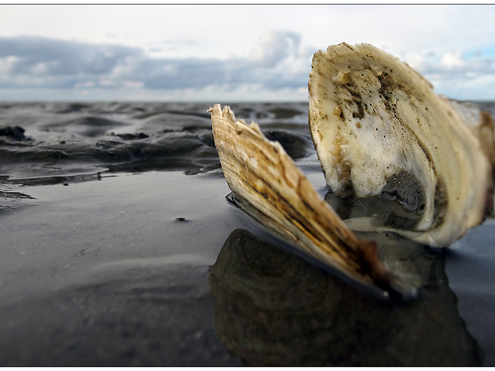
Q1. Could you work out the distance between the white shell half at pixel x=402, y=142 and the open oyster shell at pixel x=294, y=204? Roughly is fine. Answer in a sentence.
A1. Between the white shell half at pixel x=402, y=142 and the open oyster shell at pixel x=294, y=204, the distance is 0.07 metres.

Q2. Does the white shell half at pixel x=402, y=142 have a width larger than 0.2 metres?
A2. no

